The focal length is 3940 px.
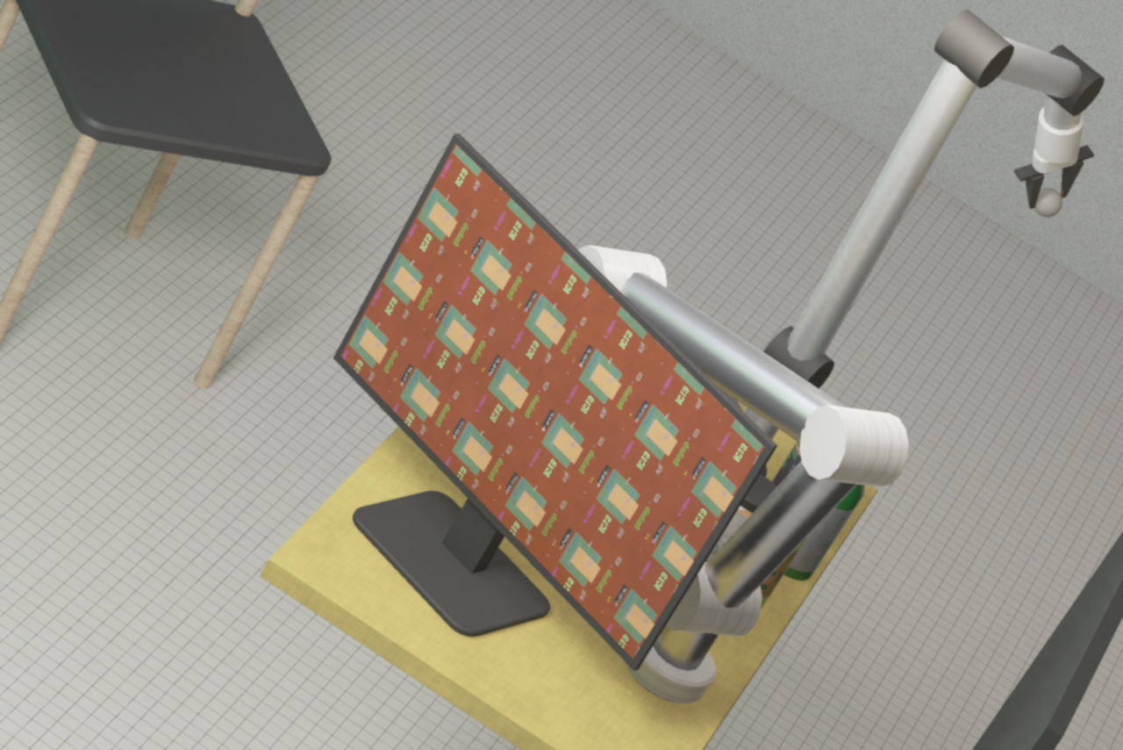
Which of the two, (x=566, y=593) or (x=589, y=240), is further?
(x=589, y=240)

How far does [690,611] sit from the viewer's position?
4539 mm

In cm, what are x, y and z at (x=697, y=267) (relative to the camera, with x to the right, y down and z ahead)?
(25.3, -19.9, 731.6)

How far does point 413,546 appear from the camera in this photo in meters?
4.595

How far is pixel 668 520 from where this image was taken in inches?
173.05

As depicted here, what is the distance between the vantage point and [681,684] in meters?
4.586

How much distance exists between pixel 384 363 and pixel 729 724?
67.30 inches

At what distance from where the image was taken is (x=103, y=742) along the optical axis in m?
5.440

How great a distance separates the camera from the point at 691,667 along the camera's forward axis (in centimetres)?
460.5

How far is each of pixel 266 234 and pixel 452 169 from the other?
2.208 metres

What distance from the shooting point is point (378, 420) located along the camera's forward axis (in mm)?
6406

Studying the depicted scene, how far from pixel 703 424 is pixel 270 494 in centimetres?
185.7

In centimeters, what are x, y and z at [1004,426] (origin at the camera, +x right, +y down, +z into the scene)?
(83.0, 9.6, 737.7)

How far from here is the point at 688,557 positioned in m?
4.385

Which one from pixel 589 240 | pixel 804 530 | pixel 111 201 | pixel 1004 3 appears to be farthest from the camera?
pixel 1004 3

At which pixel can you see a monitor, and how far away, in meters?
[540, 422], 4.495 meters

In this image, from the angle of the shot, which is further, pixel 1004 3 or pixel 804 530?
pixel 1004 3

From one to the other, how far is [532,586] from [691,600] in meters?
0.212
